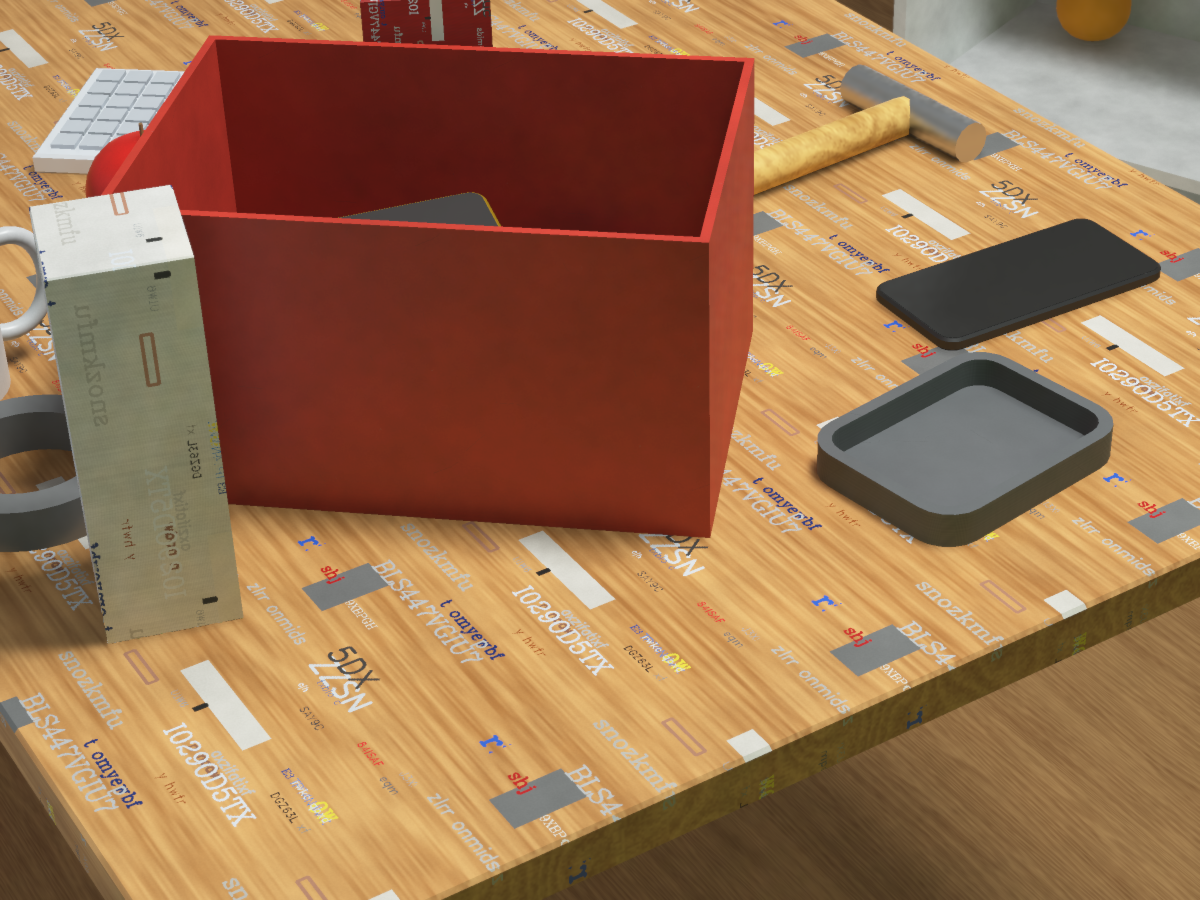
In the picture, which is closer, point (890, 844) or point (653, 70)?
point (653, 70)

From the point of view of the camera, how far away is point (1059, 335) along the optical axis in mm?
1402

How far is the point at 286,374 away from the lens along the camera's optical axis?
1.236 m

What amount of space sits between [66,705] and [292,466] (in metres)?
0.181

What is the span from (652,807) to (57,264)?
0.354 metres

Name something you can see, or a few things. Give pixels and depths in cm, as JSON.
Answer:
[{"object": "tray", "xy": [964, 448], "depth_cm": 130.5}]

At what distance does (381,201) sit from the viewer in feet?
4.590

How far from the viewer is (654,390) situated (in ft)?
3.959

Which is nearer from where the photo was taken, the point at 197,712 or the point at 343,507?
the point at 197,712

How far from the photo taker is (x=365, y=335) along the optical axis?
3.987 feet

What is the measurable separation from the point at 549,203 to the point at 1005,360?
0.265 m

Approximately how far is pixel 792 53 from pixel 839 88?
0.063m

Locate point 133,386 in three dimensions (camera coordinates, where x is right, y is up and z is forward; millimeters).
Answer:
(-210, 29, 1120)

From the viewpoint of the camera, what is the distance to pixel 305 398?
4.075 feet

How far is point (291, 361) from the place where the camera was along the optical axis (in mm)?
1231

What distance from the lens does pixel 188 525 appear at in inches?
46.02

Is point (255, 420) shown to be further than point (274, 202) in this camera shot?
No

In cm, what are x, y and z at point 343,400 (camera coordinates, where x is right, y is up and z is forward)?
(-12.8, 2.5, 123.9)
